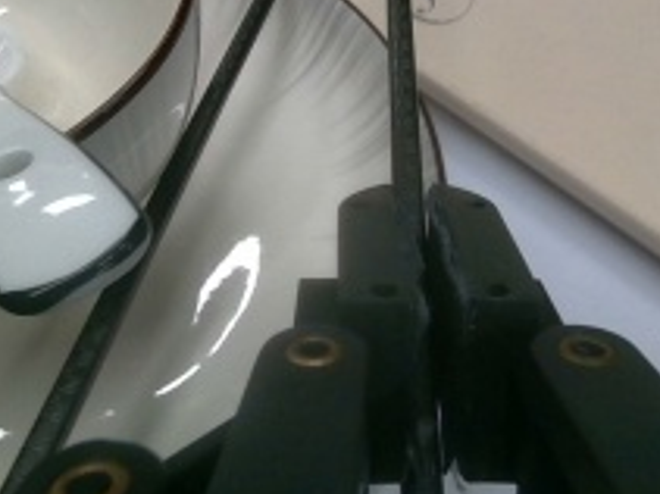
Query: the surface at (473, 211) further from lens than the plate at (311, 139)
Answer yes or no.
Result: no
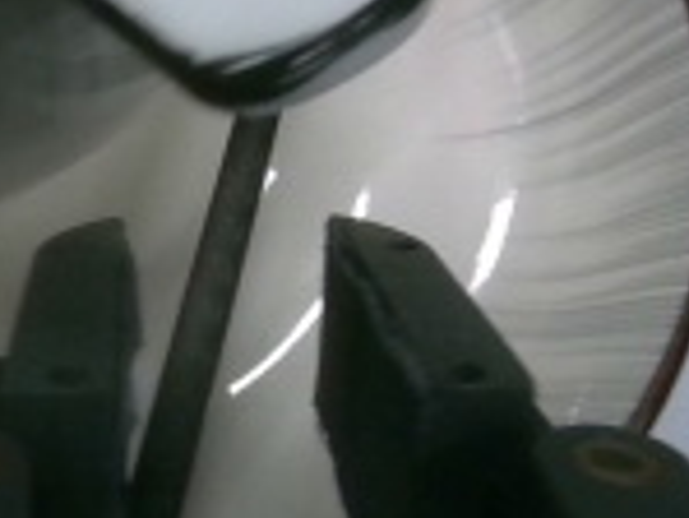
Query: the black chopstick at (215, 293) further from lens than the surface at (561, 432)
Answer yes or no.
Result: yes
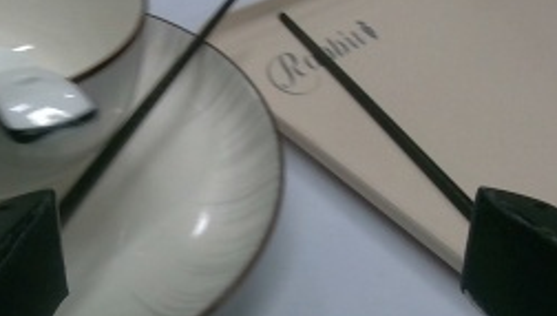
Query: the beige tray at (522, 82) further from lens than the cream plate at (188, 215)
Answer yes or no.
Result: yes
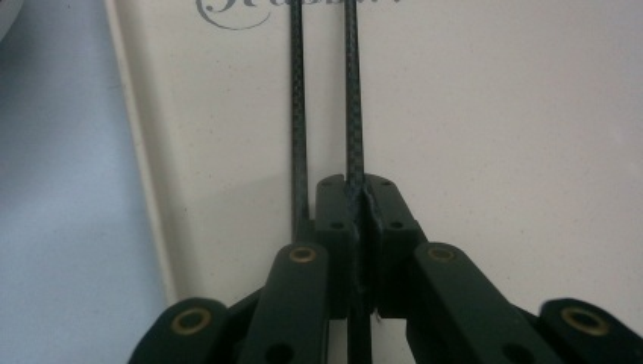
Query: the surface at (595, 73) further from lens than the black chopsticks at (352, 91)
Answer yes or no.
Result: yes
